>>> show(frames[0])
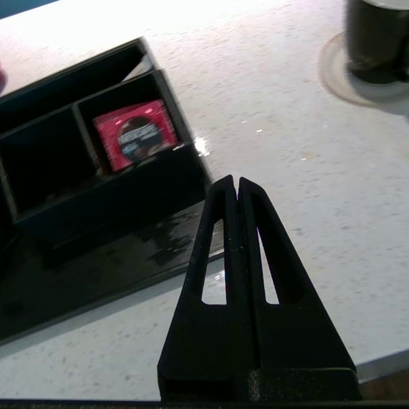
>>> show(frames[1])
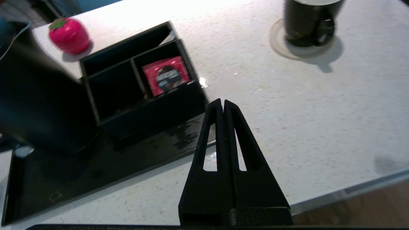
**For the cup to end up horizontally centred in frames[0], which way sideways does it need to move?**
Left

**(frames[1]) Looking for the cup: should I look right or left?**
Right

